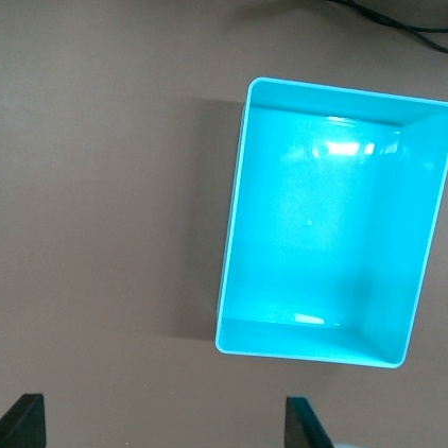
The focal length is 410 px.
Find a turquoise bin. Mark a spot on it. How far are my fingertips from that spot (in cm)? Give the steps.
Where the fingertips would meet: at (168, 405), depth ~ 16.4 cm
Turquoise bin: at (343, 167), depth ~ 56.5 cm
Forward = object depth - fingertip depth = 56.5 - 16.4 = 40.1 cm
Right of the fingertips ~ 21.4 cm
Down from the fingertips ~ -18.3 cm
Straight-line distance = sqrt(forward**2 + right**2 + down**2) = sqrt(40.1**2 + 21.4**2 + (-18.3)**2) = 49.0 cm
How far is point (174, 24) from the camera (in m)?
0.526
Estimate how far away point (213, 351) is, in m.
0.609
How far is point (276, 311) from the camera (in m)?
0.600
